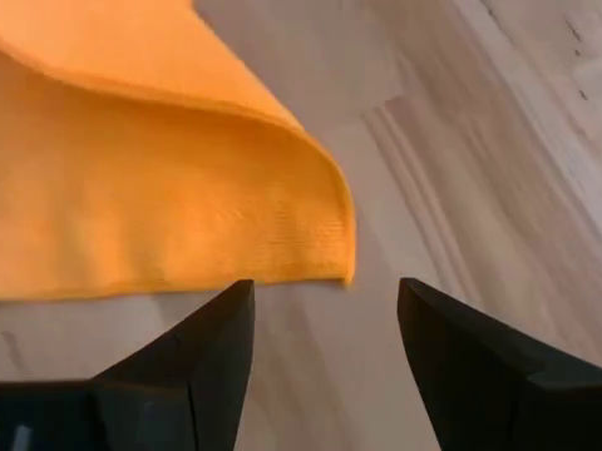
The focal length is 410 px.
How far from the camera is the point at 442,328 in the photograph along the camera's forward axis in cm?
8.0

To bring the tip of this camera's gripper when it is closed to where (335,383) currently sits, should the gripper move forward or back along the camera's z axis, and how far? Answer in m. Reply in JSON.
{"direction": "forward", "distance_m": 0.035}

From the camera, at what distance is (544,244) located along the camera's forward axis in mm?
150

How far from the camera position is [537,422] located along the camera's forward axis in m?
0.055

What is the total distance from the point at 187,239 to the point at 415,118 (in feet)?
0.338

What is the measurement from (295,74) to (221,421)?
0.142m

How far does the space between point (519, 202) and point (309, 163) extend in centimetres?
8.1

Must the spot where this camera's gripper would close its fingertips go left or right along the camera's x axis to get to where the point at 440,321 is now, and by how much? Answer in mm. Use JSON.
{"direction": "right", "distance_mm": 20}

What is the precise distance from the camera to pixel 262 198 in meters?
0.158

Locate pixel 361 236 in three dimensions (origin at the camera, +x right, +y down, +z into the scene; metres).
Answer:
(0.023, 0.004, 0.156)

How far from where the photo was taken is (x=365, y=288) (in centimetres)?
15.1

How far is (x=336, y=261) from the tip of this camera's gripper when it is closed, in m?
0.042

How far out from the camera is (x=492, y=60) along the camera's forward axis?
0.555 ft

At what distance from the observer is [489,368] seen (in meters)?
0.065

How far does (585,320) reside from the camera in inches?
5.65

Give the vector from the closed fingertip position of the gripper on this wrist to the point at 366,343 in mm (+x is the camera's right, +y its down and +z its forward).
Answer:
(16, 24, 37)

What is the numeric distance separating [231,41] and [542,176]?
0.460 ft

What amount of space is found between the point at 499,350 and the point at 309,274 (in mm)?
90

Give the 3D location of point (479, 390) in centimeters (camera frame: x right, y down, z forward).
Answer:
(3.0, 2.8, 6.8)

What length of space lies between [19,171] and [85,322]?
6.9 cm

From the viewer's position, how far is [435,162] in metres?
0.160

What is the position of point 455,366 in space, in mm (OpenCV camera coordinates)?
(29, 26, 76)
